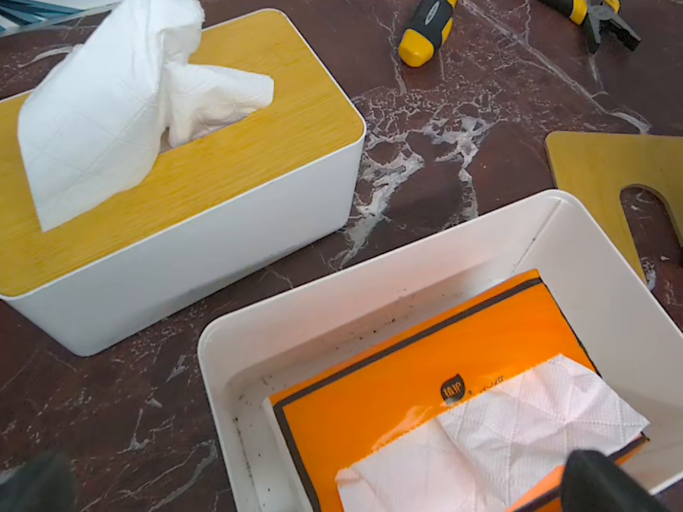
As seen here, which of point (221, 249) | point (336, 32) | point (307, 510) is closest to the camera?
point (307, 510)

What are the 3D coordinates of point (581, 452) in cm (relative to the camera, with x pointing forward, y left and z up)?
(9.9, -4.2, -3.2)

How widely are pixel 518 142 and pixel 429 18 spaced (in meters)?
0.14

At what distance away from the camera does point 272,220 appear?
1.023ft

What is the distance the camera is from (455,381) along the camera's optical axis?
250mm

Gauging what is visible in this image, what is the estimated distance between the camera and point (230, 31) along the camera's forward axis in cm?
32.7

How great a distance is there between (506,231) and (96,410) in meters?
0.26

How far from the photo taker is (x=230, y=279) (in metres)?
0.34

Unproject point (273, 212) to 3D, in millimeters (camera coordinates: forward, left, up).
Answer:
(306, 42, 26)

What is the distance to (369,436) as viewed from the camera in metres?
0.24

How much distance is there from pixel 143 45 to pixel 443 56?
32.5 centimetres

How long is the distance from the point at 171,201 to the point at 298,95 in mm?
98

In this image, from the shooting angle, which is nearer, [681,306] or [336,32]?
[681,306]

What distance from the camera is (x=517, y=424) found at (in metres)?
0.24

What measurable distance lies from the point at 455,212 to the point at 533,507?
0.670 ft

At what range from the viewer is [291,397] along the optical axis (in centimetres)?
24.6

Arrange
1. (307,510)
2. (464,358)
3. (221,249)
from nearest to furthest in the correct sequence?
1. (307,510)
2. (464,358)
3. (221,249)

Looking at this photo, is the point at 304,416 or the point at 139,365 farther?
the point at 139,365

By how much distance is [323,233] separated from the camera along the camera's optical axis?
36.3 centimetres

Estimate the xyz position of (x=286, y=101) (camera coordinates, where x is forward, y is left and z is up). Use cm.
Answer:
(30.3, 3.4, 8.9)

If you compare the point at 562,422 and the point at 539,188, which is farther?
the point at 539,188

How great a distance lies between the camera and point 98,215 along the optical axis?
261mm

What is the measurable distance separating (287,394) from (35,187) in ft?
0.48
